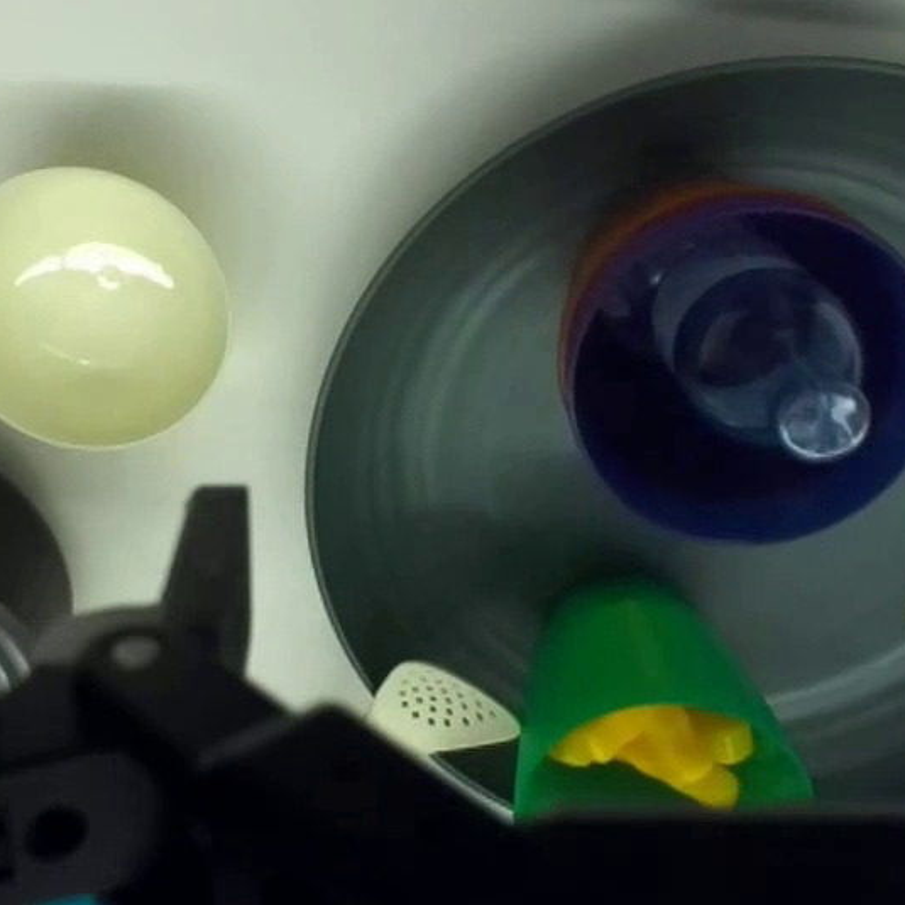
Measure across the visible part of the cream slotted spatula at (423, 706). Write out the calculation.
Real span ≈ 3.8 cm
Edges: (383, 683), (489, 745)
Span in the image = √((489 − 383)² + (745 − 683)²) = 123 px
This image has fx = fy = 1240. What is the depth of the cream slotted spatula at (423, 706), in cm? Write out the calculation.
Distance from the camera = focal length × real span ÷ span in the image = 1240 × 3.8 ÷ 123 = 38.3 cm
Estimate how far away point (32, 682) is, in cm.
12.0
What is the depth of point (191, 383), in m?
0.353
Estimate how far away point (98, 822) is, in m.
0.115
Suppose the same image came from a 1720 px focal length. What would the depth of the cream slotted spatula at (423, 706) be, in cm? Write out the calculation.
Distance from the camera = focal length × real span ÷ span in the image = 1720 × 3.8 ÷ 123 = 53.1 cm
